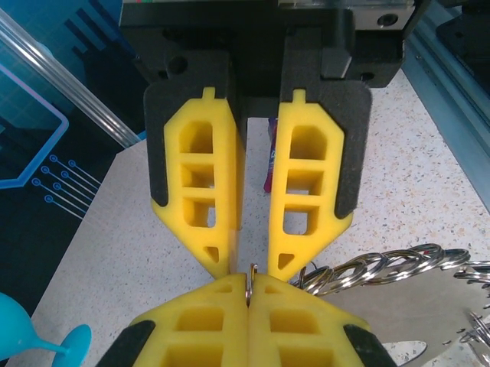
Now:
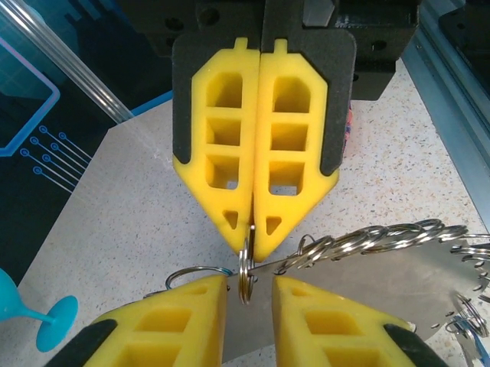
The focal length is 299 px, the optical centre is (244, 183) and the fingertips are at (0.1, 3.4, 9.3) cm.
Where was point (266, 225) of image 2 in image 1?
[278, 261]
